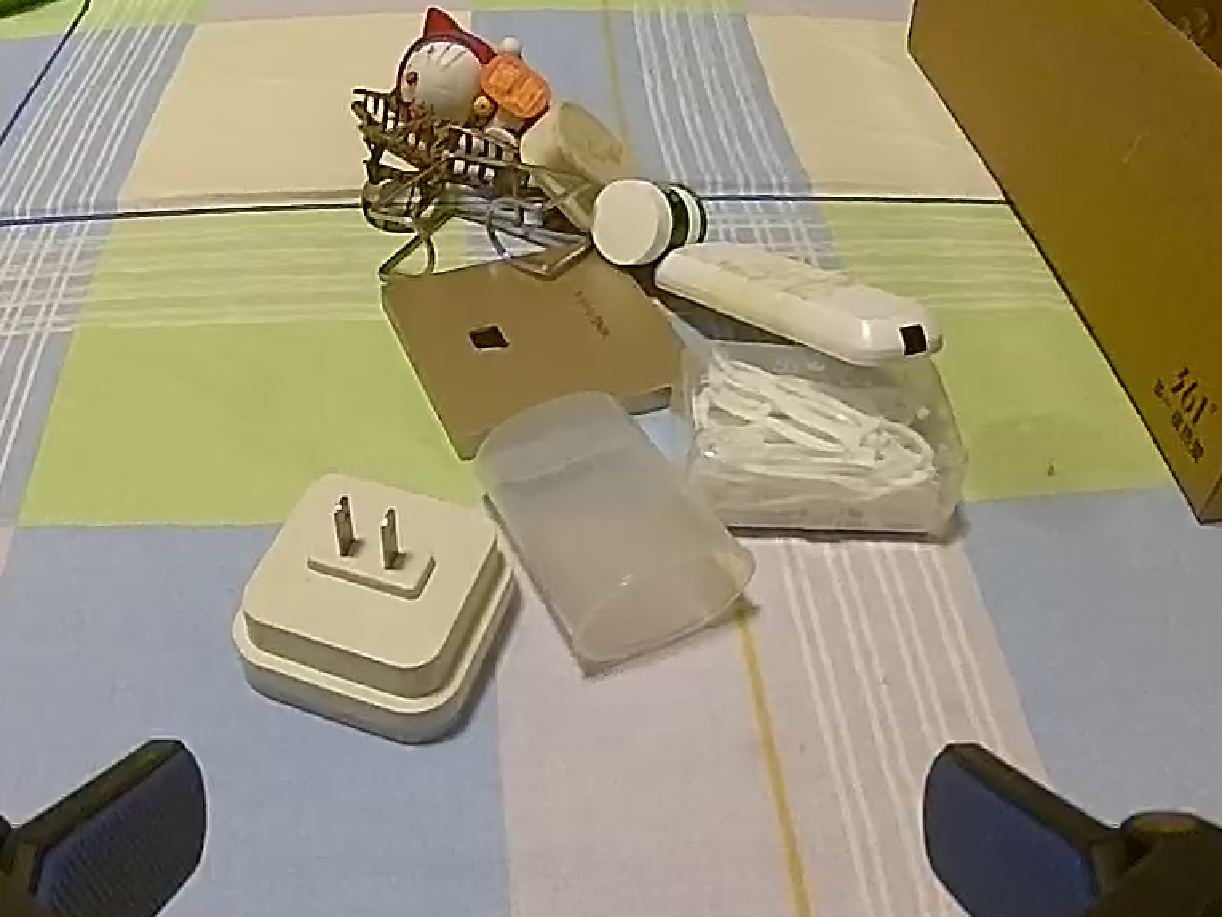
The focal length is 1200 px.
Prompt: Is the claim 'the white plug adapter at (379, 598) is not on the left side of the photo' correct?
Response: no

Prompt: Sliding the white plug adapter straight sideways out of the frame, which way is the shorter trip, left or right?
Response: left

